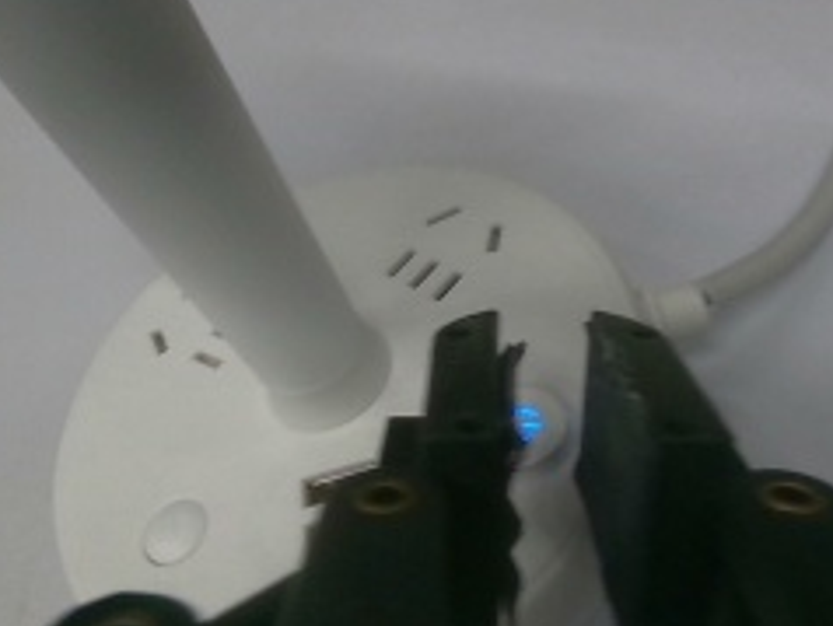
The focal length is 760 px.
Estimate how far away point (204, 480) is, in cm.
13.6
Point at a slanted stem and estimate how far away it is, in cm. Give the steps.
Location: (166, 131)
Endpoints: (91, 185), (224, 72)
Apparent size = sqrt((224 - 91)^2 + (185 - 72)^2) = 175 px
Real size: about 2.2 cm
Distance = focal length * real size / apparent size = 760 * 2.2 / 175 = 9.6 cm
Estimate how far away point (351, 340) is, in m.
0.130
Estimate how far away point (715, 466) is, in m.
0.074
